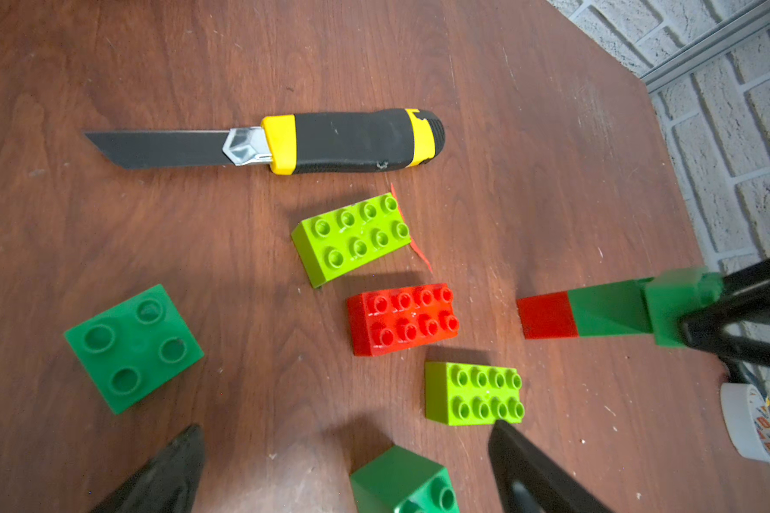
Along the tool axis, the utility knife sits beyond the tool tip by 0.12 m.
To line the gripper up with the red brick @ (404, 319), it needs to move 0.03 m right.
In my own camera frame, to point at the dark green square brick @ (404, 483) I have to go down.
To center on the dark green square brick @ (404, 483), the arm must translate right.
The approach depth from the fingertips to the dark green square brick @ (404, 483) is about 0.01 m.
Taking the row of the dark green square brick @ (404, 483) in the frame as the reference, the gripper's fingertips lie above it.
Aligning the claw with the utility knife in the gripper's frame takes 0.00 m left and 0.07 m up.
